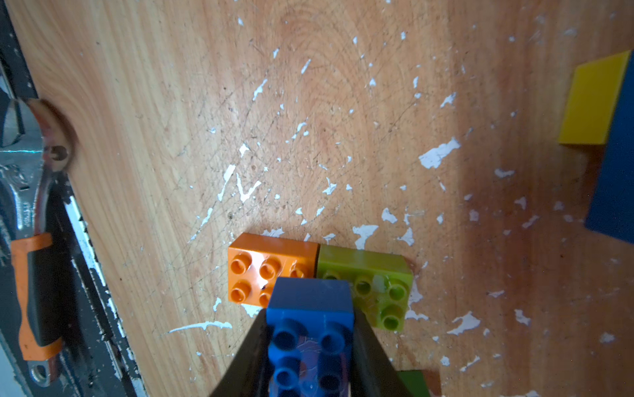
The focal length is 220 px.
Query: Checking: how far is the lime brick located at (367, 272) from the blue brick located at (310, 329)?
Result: About 0.048 m
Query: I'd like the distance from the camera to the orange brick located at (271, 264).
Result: About 0.118 m
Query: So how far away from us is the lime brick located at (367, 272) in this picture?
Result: About 0.115 m
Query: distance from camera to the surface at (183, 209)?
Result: About 0.142 m
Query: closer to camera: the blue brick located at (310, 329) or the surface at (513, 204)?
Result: The blue brick located at (310, 329)
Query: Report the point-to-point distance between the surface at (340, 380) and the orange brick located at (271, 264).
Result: About 0.065 m
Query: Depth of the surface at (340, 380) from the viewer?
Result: About 0.062 m
